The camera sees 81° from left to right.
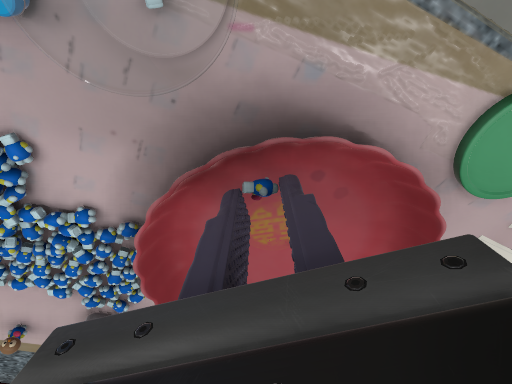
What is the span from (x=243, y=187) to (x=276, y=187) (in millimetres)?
20

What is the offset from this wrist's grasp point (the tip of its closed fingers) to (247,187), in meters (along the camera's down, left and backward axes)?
(-0.008, 0.010, 0.011)

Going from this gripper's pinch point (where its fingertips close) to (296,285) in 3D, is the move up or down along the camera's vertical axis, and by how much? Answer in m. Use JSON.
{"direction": "down", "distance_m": 0.017}

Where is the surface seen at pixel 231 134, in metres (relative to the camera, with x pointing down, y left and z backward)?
(-0.040, 0.017, -0.209)

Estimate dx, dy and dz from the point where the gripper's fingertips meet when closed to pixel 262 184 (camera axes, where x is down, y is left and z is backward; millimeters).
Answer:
(-9, 1, 11)

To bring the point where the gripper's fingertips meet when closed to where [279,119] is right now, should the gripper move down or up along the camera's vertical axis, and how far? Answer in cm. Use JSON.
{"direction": "up", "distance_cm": 5.5}

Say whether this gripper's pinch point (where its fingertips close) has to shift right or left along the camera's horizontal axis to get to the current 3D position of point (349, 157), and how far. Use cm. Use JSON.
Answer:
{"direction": "right", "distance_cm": 6.3}

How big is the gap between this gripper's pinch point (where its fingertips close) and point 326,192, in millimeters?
76

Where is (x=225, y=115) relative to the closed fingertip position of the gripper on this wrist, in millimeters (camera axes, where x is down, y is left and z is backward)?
(-56, 26, -15)

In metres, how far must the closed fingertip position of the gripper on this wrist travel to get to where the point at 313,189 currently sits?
0.07

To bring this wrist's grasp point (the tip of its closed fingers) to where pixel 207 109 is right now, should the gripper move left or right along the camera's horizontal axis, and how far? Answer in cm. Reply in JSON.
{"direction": "left", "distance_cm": 3.7}

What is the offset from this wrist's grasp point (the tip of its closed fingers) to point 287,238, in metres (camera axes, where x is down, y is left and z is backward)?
(0.037, -0.023, -0.084)

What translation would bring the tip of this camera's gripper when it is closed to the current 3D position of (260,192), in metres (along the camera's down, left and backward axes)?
(-0.005, 0.002, 0.013)

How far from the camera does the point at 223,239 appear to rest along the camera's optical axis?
0.413ft

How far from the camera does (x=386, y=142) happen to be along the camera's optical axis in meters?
0.22

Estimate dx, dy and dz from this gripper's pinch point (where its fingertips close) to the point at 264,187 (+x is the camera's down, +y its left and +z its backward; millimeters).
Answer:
(-7, 0, 13)

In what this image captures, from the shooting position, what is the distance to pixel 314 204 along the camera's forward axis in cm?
13.2

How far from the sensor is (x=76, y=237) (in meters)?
0.25
